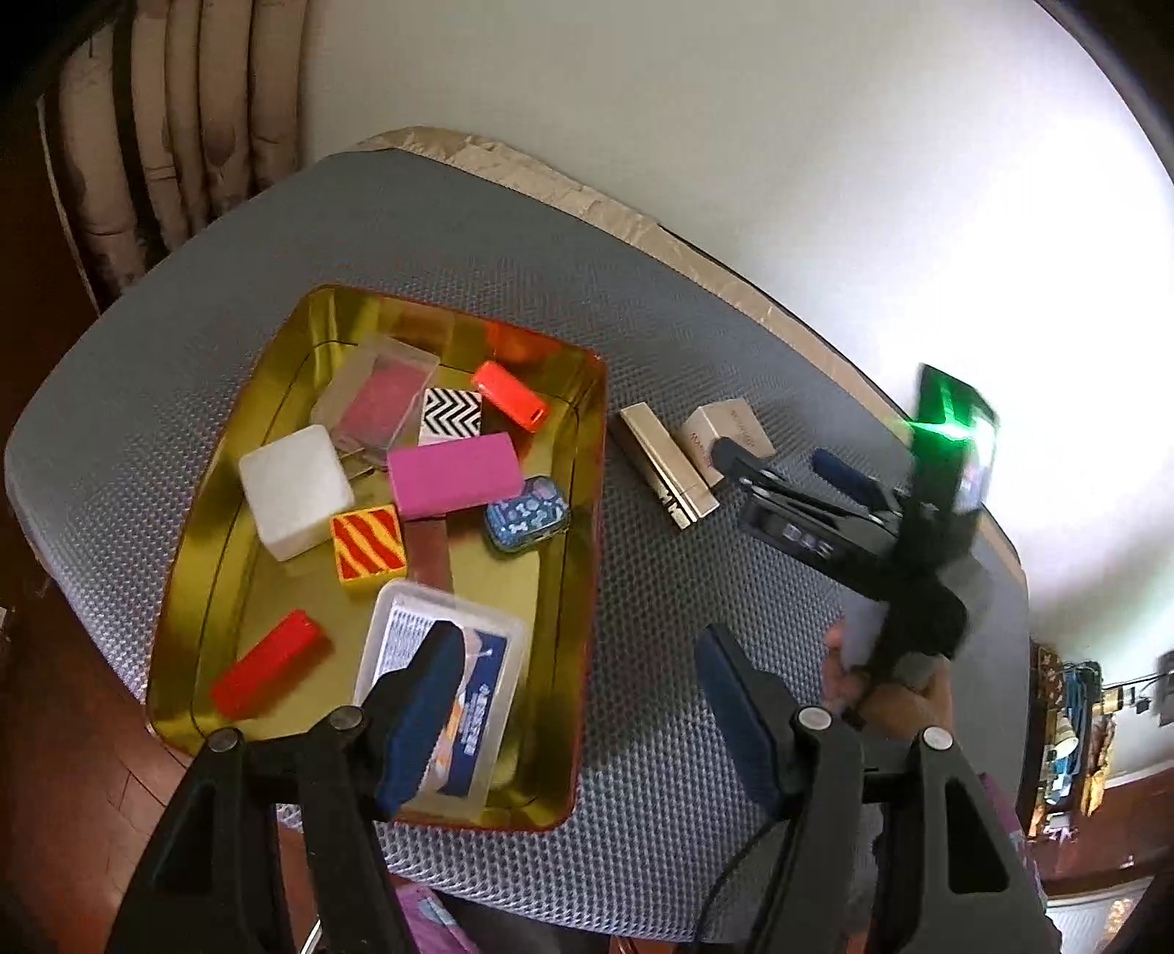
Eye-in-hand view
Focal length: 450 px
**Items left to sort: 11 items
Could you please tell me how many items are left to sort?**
There are 11 items left to sort.

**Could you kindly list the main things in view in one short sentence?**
I can see a tray, several coloured blocks, clear plastic containers, a small patterned tin, two boxes, gripper fingers and a hand holding a dark device.

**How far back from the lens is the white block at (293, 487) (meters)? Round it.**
roughly 0.17 m

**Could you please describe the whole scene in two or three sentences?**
A shiny gold-coloured tray holding assorted small blocks and containers sits on a grey textured surface, with two small boxes beside it. Black gripper fingers reach in from the bottom edge, and a hand holds another dark device with a bright green light on the right. A pale wall rises behind the surface, and a reddish-brown floor shows at the lower left.

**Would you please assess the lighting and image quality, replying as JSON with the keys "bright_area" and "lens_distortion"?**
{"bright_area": "the pale wall on the right", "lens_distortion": true}

